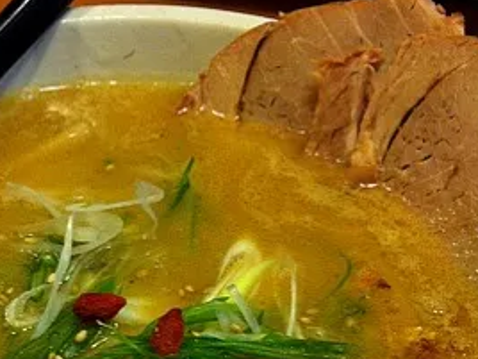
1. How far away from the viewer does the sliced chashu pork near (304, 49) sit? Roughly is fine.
Approximately 38cm
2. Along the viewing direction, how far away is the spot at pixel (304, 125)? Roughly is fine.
Approximately 39cm
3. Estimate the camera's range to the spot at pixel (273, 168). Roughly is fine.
Approximately 39cm
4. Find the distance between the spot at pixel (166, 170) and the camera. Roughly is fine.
Approximately 39cm
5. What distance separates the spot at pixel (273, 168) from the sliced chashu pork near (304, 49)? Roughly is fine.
Approximately 3cm
